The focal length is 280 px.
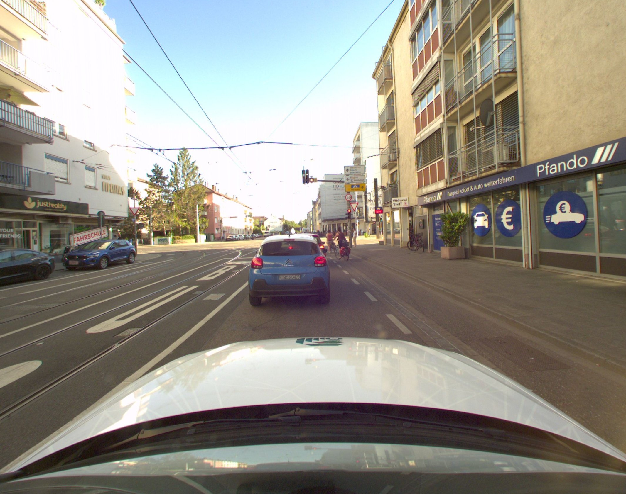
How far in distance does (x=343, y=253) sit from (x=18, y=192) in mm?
16470

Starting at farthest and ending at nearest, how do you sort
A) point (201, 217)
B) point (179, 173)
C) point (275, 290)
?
point (201, 217) → point (179, 173) → point (275, 290)

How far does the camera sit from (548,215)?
25.0 ft

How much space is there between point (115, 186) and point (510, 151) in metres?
26.0

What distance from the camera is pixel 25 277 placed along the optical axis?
11499mm

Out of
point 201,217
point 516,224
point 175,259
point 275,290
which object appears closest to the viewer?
point 275,290

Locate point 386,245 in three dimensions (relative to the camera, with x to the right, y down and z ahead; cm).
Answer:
(566, -13, 2181)

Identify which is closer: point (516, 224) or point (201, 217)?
point (516, 224)

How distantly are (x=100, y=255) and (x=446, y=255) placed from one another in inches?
671

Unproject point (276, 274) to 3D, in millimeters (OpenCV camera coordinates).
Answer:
(-727, 530, 5693)

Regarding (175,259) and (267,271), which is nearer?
(267,271)

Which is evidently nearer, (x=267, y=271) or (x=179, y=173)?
(x=267, y=271)

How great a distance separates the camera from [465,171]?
11.1 meters

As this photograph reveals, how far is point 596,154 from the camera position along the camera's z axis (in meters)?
5.71

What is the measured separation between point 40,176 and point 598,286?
72.4 ft

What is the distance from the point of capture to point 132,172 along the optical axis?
86.0 ft

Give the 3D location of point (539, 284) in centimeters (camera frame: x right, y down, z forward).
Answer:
(492, 80, 620)

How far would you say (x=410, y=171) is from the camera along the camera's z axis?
16.7 m

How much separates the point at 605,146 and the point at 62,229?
2725cm

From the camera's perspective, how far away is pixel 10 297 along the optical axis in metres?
8.36

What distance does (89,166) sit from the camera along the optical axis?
65.1 ft

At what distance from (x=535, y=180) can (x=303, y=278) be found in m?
7.14

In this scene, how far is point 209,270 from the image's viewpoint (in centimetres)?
1239
